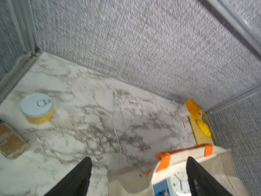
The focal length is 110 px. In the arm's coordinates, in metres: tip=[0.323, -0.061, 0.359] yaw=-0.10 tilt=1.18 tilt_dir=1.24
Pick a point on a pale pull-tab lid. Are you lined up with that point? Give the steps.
Pale pull-tab lid: pixel (35, 108)
Going straight down, the gripper lands at: (83, 182)
Error right in the image ≈ -0.182 m
Error up in the image ≈ 0.157 m
Image right, in the arm's axes = (cos(yaw), sin(yaw)) = (cos(-0.10), sin(-0.10)) = (0.995, -0.100)
Image up, in the arm's axes = (-sin(yaw), cos(yaw)) = (0.100, 0.995)
Move = error right * image right + error up * image up = -0.182 * (0.995, -0.100) + 0.157 * (0.100, 0.995) = (-0.165, 0.174) m
Goal = tip + move = (0.323, -0.061) + (-0.165, 0.174) = (0.158, 0.113) m
Distance to move = sqrt((-0.165)^2 + 0.174^2) = 0.240 m
Lined up (within 0.02 m)? 0.240 >= 0.02, so no
